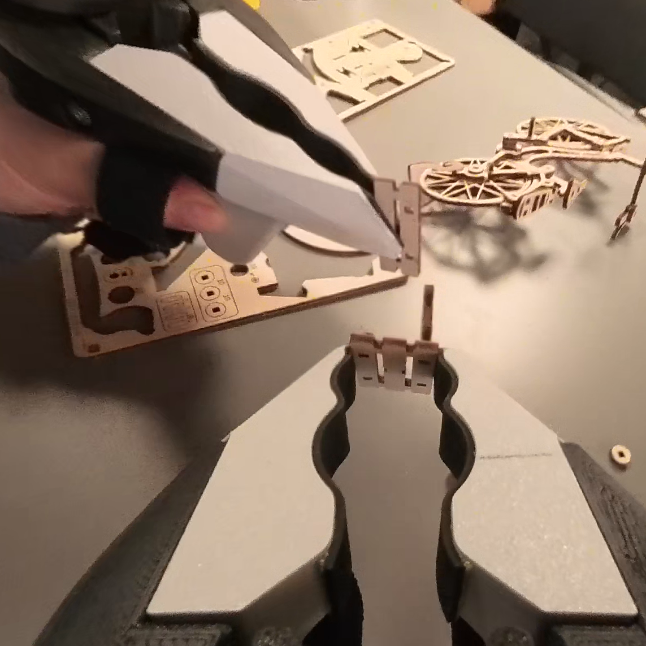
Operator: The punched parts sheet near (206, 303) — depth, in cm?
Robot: 24.0 centimeters
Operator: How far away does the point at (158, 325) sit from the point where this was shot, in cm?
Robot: 23.1 centimeters
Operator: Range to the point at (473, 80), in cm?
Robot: 40.0 centimeters
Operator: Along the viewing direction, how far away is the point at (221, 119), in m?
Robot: 0.156 meters
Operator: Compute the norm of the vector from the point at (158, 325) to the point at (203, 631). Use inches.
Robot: 7.3 inches
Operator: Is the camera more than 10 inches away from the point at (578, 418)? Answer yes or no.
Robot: No
